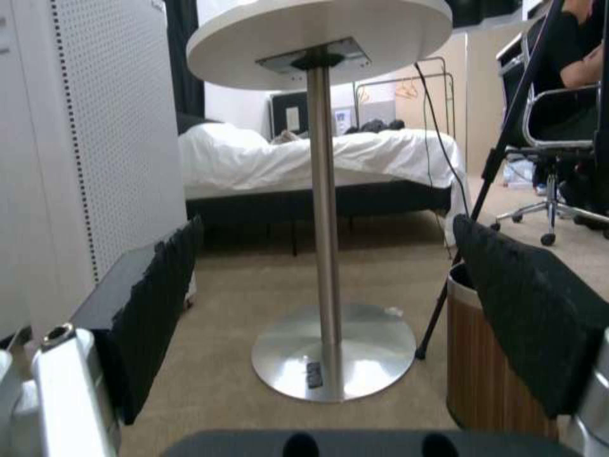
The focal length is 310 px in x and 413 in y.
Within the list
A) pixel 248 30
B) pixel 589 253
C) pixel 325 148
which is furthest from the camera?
pixel 589 253

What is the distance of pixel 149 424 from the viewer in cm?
79.7

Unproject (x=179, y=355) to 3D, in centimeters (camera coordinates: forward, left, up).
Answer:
(107.5, 44.4, -33.9)

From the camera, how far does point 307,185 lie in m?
1.890

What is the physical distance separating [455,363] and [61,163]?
1128 mm

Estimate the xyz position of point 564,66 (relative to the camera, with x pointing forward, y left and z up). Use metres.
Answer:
(1.615, -1.376, 0.637)

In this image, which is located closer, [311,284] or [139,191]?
[139,191]

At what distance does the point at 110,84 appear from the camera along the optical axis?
3.263 ft

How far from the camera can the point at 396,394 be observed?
0.806 m

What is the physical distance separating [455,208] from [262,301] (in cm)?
113.7

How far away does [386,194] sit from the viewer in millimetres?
1871

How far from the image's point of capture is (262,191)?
1963 mm

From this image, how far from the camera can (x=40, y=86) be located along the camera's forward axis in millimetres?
849

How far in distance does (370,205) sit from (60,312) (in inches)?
60.43

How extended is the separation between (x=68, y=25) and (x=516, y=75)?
7.080 feet

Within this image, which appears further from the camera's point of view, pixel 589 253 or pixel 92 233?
pixel 589 253

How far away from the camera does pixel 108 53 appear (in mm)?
986

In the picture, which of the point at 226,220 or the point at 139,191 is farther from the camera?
the point at 226,220

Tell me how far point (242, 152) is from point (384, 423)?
154.6 cm

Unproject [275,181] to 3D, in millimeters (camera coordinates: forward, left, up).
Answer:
(1925, 189, 212)

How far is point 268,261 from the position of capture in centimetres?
194.5

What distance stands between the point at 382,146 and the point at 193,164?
1.203m

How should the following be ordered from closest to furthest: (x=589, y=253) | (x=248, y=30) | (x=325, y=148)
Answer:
(x=248, y=30) < (x=325, y=148) < (x=589, y=253)
